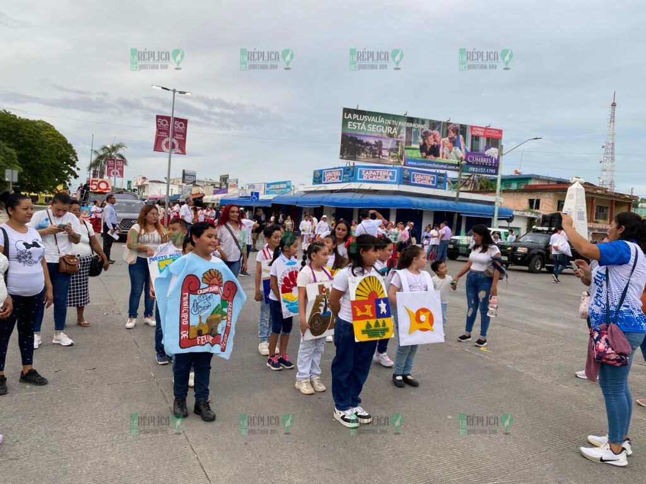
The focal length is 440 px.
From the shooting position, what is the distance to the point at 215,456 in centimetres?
311

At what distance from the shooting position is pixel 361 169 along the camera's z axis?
3011 centimetres

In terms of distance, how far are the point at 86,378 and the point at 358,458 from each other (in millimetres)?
2872

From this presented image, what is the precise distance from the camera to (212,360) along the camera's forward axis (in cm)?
516

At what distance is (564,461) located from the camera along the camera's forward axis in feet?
10.9

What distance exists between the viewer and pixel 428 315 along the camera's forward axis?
4258mm

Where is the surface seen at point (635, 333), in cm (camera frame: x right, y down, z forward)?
(235, 69, 331)

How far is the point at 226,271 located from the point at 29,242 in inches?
73.7

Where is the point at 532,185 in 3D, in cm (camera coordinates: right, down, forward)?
(1757, -474, 3706)

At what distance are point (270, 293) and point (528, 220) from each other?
35.3 meters

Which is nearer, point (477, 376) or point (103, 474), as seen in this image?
point (103, 474)

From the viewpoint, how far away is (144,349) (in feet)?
17.5

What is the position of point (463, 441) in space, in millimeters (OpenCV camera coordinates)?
(1129, 1599, 3533)

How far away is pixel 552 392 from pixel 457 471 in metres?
2.13

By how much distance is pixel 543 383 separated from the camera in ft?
16.1

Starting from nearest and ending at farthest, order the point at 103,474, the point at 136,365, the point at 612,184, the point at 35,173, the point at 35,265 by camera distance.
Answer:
1. the point at 103,474
2. the point at 35,265
3. the point at 136,365
4. the point at 35,173
5. the point at 612,184

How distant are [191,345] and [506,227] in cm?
3708

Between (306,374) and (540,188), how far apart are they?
36.6 metres

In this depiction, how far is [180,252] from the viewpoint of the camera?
16.9 ft

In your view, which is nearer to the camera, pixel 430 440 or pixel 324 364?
pixel 430 440

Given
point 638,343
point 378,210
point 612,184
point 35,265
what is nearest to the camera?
point 638,343

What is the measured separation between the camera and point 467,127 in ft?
117
